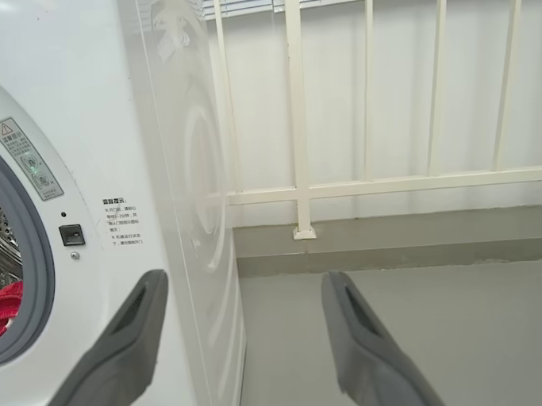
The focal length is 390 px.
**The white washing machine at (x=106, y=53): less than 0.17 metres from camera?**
no

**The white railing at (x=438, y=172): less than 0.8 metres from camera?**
no

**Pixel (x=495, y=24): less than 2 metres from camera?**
yes

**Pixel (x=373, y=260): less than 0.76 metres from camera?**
no

